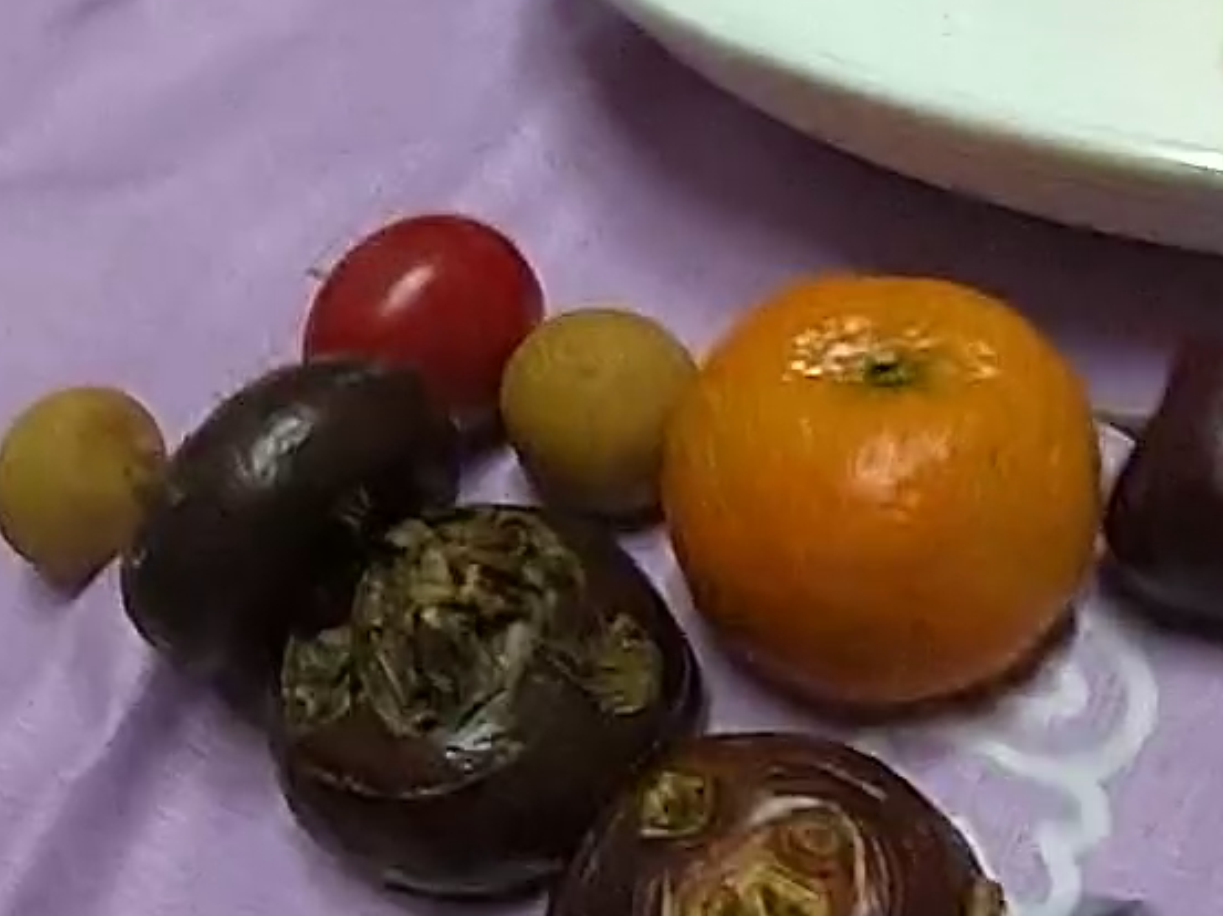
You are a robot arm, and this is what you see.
Measured horizontally, which is nearer the left border of the photo: the red tomato at 434,290 or the orange at 876,461?
A. the red tomato B. the orange
A
Suppose the red tomato at 434,290 is pushed on its right side, camera view. Does it slide toward the orange at 876,461?
A. no B. yes
A
